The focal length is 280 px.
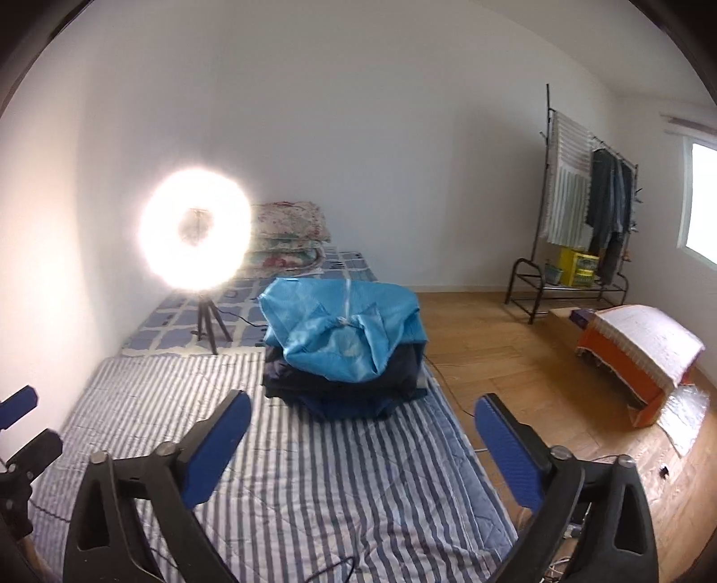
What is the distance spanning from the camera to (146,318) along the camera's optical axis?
2.923ft

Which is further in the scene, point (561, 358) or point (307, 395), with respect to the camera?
point (561, 358)

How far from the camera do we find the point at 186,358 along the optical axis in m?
0.66

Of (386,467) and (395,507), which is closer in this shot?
(395,507)

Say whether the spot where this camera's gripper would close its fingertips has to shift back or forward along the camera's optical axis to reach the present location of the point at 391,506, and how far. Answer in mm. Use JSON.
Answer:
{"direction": "forward", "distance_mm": 221}

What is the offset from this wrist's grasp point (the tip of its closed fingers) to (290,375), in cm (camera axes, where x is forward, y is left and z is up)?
(32.1, 11.8, -7.4)

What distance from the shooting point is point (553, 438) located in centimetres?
78.4

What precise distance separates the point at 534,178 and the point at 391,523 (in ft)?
8.04

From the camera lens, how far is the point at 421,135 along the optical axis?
1.54 metres

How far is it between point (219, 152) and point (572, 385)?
7.766 ft

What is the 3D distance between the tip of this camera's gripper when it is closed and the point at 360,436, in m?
0.41

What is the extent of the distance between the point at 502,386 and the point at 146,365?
1341 mm

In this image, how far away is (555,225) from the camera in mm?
1570

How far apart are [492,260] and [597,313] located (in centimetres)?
101.1

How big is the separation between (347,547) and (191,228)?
772mm

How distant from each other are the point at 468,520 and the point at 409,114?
1972 millimetres

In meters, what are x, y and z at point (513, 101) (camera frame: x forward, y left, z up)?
(1.463, -1.202, 1.631)

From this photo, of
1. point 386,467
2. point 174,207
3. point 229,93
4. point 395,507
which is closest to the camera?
point 395,507

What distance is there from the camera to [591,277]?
1746 millimetres

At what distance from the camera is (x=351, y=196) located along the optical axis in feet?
5.41

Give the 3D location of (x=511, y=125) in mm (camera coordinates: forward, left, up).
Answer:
(1558, -1161, 1413)

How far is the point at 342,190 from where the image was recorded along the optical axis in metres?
1.62

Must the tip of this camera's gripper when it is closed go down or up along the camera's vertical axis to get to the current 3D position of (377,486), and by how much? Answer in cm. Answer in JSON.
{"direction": "down", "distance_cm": 25.1}

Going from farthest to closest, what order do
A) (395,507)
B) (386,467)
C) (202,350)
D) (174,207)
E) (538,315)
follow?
(538,315) → (202,350) → (174,207) → (386,467) → (395,507)

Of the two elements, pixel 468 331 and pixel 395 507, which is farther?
pixel 468 331

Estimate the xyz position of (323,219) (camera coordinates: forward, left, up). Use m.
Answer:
(1.387, 0.189, 0.468)

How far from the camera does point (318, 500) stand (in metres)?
0.36
